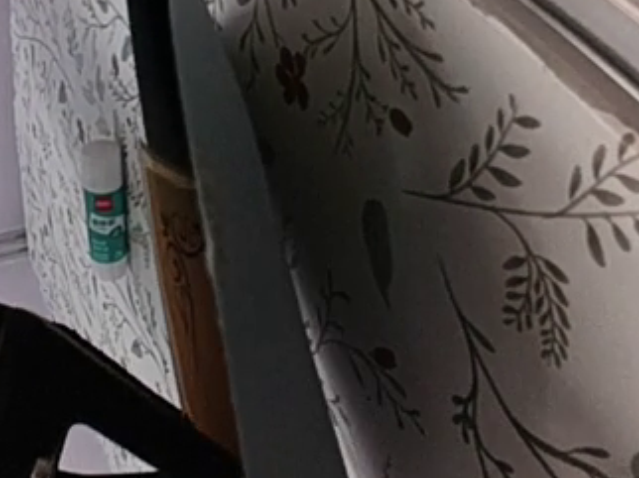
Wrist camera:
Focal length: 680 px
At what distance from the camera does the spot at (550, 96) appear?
12.2 cm.
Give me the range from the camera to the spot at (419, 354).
17.8 cm.
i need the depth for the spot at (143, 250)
37.5 cm.
